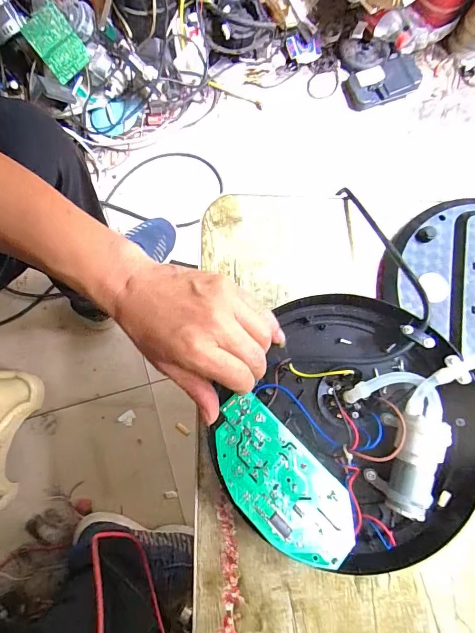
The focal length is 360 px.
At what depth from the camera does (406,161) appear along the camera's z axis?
1.023 meters

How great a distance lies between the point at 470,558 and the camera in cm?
35.2

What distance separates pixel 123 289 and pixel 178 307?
0.049 meters

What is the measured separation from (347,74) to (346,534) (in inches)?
43.86

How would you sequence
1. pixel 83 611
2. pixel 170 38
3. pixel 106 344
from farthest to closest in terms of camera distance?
1. pixel 170 38
2. pixel 106 344
3. pixel 83 611

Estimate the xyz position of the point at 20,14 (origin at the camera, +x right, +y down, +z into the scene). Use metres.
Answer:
(-0.470, -0.648, 0.725)

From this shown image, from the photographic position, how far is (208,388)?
0.298m

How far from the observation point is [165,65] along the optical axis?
91.5 cm

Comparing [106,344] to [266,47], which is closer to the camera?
[106,344]

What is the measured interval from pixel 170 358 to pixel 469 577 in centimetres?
33.9

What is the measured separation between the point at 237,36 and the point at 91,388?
925 millimetres

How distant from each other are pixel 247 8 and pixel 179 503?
1172 millimetres

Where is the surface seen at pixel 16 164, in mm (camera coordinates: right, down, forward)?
(-189, -129, 286)

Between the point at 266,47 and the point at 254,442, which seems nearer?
the point at 254,442

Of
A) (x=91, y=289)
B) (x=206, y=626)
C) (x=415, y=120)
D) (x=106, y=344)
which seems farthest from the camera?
(x=415, y=120)

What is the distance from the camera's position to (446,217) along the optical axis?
1.330 feet

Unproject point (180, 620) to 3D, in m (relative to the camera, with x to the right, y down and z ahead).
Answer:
(-0.104, 0.535, 0.624)

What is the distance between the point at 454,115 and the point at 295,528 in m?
1.152

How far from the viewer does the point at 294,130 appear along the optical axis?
0.982 meters

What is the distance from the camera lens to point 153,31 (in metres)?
0.863

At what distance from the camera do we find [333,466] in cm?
32.5

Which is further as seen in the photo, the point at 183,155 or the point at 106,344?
the point at 183,155

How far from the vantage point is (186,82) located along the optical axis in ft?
2.982
